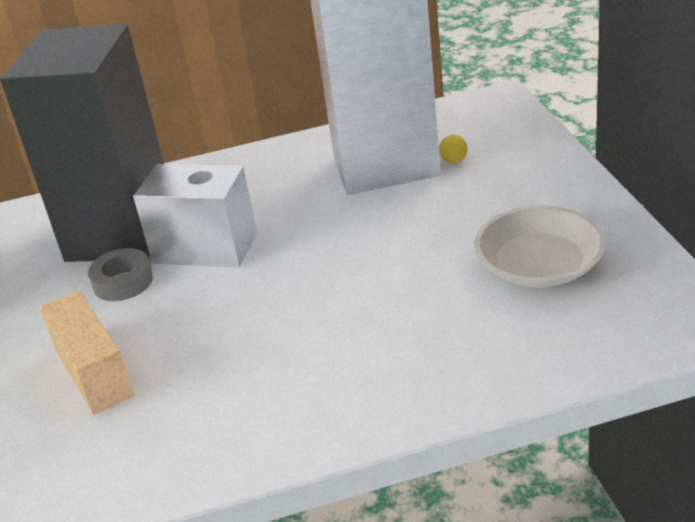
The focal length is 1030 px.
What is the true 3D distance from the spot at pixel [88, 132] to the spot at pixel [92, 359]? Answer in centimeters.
22.2
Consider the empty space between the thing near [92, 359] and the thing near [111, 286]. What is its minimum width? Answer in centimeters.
4.5
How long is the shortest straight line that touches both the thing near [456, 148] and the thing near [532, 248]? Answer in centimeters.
12.6
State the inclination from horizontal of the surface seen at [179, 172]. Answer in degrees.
0
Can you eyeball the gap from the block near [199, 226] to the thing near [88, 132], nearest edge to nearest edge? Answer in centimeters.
0.7
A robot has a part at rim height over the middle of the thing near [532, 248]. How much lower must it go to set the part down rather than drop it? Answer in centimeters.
1.8
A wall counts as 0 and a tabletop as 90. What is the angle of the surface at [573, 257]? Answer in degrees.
90
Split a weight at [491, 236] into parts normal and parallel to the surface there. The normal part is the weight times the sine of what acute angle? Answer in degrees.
39
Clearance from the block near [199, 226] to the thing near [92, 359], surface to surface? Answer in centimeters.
10.5
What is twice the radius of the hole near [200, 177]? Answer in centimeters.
2.4
